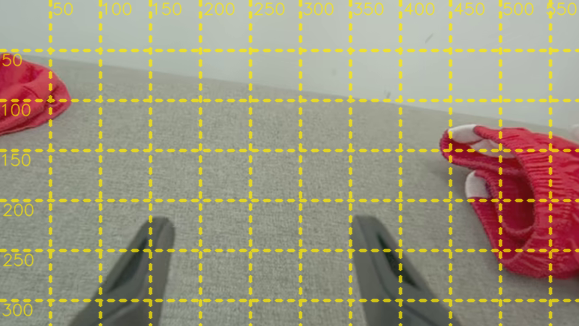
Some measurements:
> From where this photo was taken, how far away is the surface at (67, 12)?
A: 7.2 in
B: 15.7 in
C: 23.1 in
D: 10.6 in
C
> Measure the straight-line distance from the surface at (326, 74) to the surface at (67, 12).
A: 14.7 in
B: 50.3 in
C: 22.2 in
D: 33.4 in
A
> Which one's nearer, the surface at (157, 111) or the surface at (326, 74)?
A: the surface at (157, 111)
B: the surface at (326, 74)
A
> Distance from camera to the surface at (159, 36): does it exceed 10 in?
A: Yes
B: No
A
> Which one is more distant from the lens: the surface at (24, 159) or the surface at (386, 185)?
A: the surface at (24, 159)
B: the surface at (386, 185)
B
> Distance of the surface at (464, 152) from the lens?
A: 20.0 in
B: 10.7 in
B
